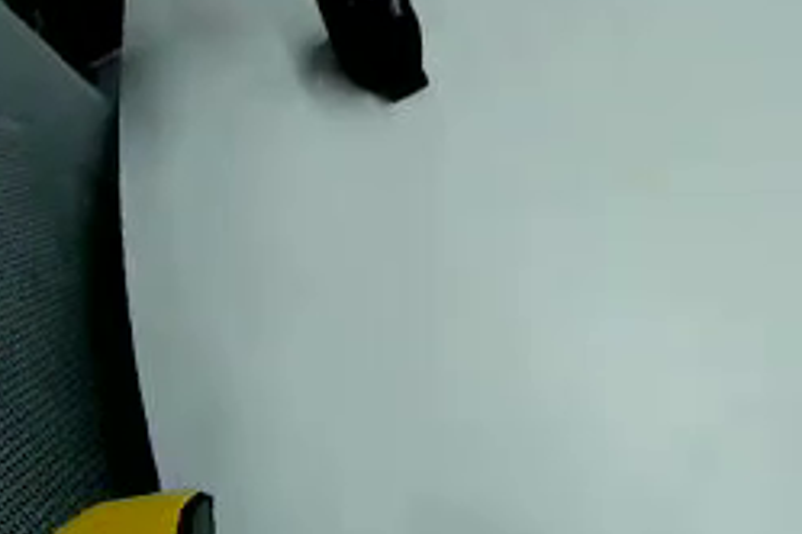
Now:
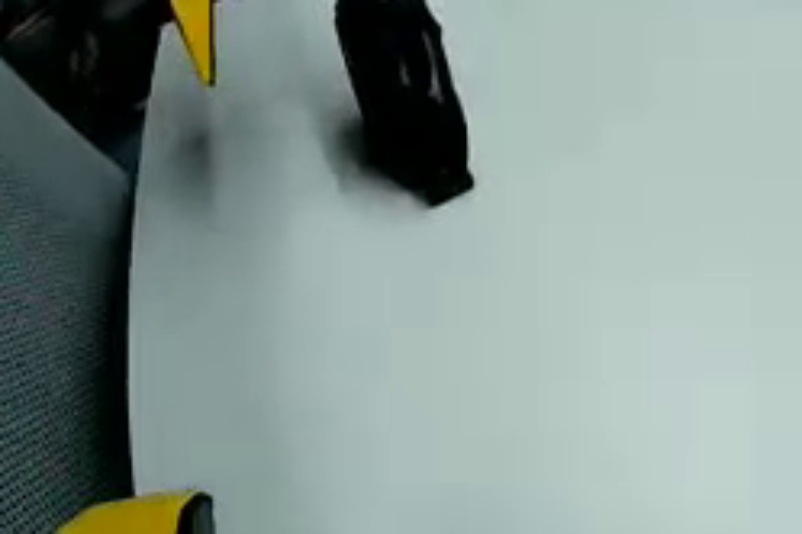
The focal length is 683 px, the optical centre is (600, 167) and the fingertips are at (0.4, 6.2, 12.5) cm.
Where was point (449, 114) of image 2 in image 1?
[407, 25]
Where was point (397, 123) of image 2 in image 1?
[360, 36]
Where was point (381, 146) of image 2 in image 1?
[345, 55]
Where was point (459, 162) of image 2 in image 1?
[415, 65]
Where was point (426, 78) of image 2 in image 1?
out of view
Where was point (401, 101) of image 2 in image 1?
[364, 15]
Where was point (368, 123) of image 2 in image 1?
[333, 38]
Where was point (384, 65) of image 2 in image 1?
out of view
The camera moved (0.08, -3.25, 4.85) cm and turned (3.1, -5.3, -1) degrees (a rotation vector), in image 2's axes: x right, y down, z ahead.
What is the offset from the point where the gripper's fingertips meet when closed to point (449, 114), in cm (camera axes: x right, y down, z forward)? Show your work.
In image 1: (407, 25)
Lens distortion: too large to triangulate
Depth: about 30.8 cm
Right of the camera: about -7.0 cm
Down from the camera: about -2.4 cm
Offset = (right, down, depth) - fingertips = (-7.0, -2.4, 30.8) - (0.4, 6.2, 12.5) = (-7.4, -8.6, 18.3) cm
Between the fingers? no
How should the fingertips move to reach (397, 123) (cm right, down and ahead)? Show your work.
In image 1: (360, 36)
Lens distortion: too large to triangulate
Depth: about 30.2 cm
Right of the camera: about -9.3 cm
Down from the camera: about -2.0 cm
Offset = (right, down, depth) - fingertips = (-9.3, -2.0, 30.2) - (0.4, 6.2, 12.5) = (-9.7, -8.2, 17.7) cm
Between the fingers? no
